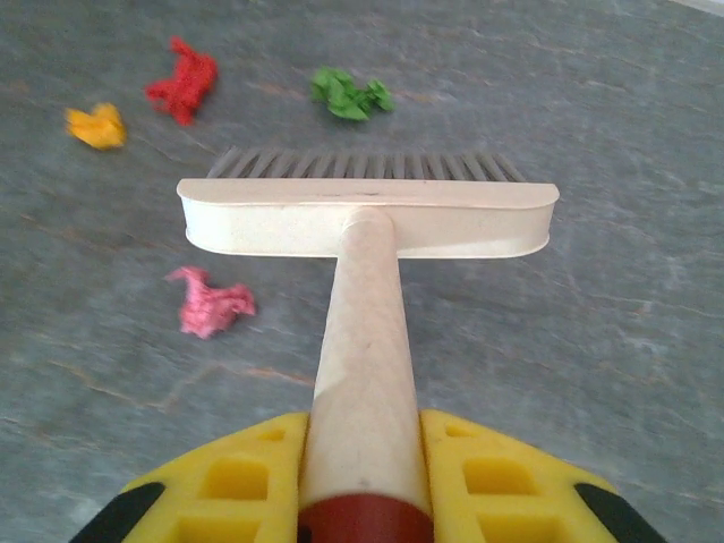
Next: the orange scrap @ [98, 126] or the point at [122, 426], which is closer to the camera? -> Going with the point at [122, 426].
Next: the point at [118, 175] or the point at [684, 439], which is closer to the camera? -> Going with the point at [684, 439].
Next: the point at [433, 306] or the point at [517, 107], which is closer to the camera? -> Going with the point at [433, 306].
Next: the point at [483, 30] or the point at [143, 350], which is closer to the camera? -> Going with the point at [143, 350].
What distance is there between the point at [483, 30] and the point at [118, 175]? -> roughly 0.367 m
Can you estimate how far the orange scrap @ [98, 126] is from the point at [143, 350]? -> Just about 0.205 m.
